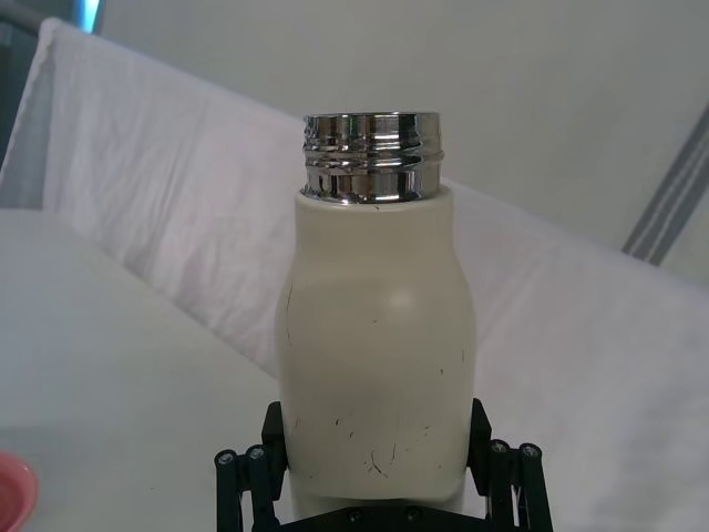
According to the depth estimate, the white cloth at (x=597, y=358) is 17.5 inches from the camera.
